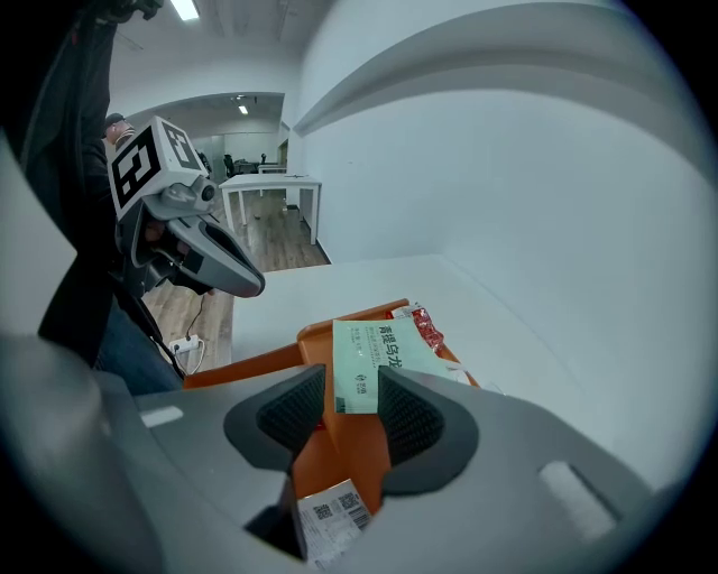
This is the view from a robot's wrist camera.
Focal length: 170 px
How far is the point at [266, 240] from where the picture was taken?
~2091 mm
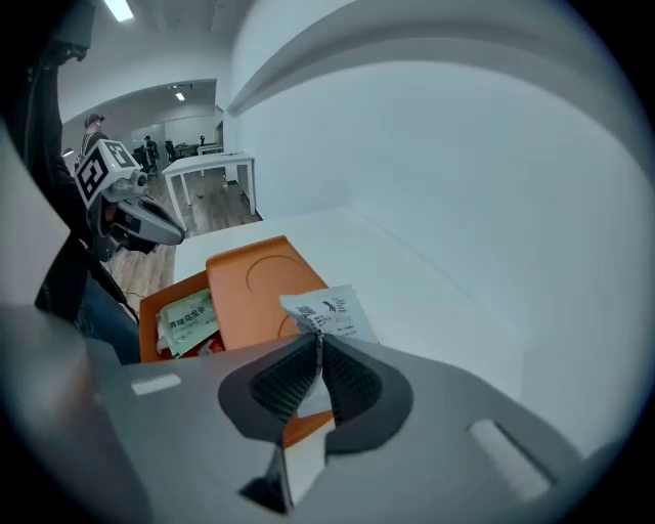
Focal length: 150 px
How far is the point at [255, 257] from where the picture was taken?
~228 mm
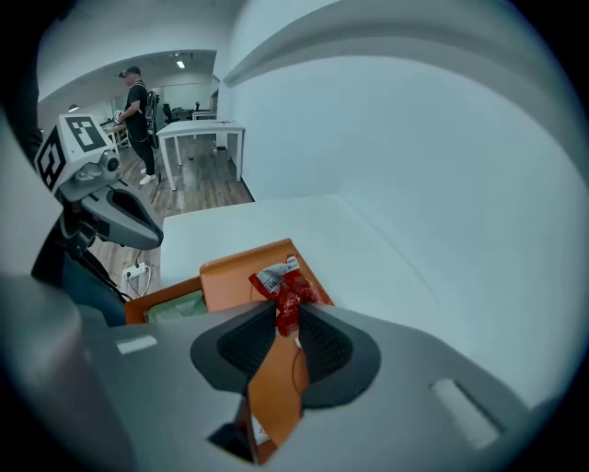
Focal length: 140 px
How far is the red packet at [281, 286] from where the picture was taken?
~113 mm
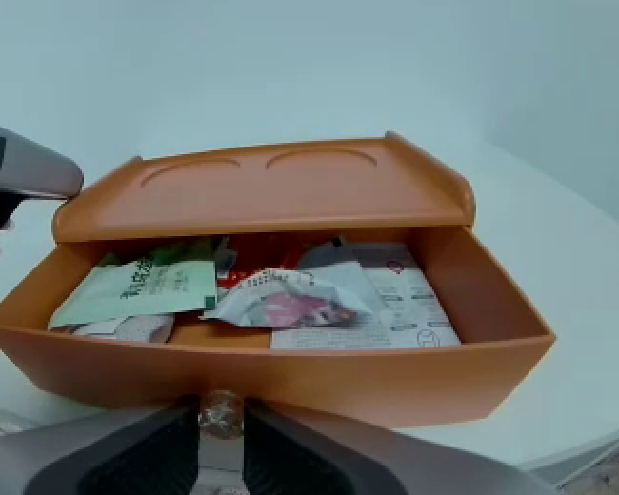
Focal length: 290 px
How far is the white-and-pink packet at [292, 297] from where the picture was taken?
~143 mm
